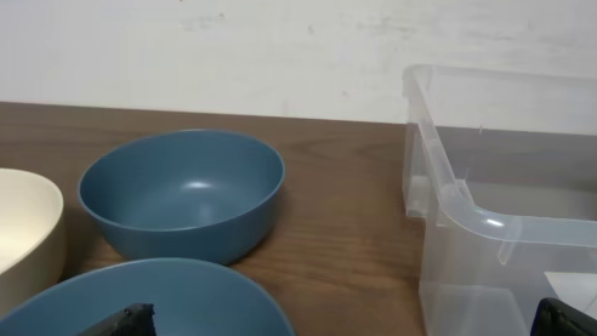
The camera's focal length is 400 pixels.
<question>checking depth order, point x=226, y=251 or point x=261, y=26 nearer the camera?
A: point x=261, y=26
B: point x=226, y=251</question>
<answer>B: point x=226, y=251</answer>
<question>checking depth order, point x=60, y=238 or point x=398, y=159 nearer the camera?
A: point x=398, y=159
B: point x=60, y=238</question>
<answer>B: point x=60, y=238</answer>
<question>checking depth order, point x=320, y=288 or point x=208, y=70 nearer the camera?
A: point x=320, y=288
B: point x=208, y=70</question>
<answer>A: point x=320, y=288</answer>
